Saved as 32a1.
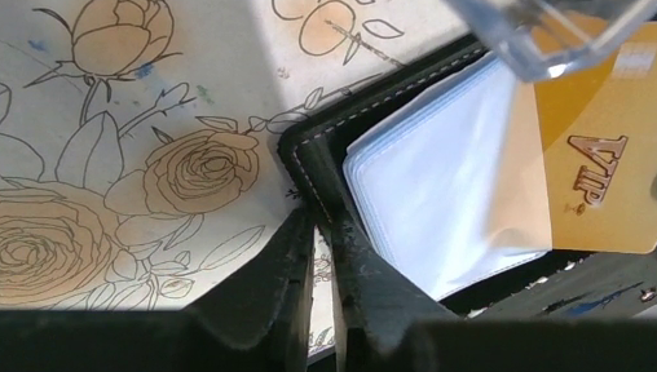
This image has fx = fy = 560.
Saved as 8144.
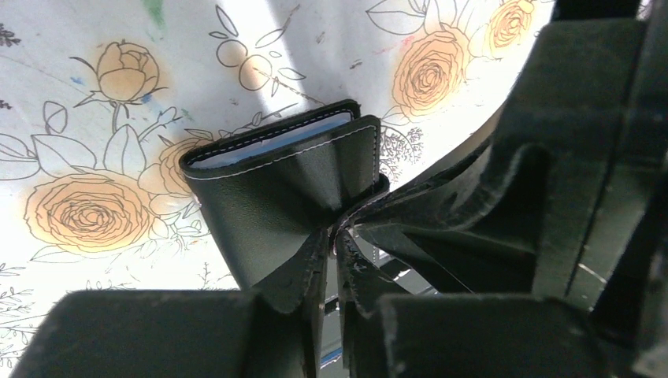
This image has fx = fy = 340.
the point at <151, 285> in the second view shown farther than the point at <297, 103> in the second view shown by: 25 mm
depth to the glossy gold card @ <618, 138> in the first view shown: 150 mm
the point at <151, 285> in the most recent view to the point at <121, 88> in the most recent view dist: 94 mm
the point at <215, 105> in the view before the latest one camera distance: 112 mm
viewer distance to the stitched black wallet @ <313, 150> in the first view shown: 129 mm
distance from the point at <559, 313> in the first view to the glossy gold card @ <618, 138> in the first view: 172 mm
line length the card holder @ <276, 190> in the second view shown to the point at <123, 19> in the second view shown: 70 mm
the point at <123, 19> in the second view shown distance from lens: 94 mm
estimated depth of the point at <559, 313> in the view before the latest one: 296 mm
